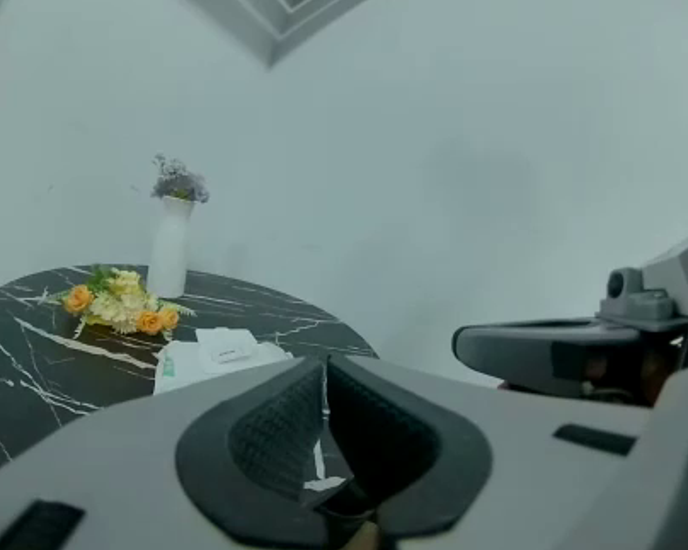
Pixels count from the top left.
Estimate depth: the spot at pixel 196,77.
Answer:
Its depth is about 616 millimeters.
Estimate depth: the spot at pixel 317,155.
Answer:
Its depth is about 792 millimeters.
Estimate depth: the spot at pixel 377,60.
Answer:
Its depth is about 680 millimeters.
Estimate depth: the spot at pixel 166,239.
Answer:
Its depth is about 507 millimeters.
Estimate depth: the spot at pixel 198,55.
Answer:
Its depth is about 582 millimeters.
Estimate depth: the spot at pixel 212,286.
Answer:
Its depth is about 719 millimeters.
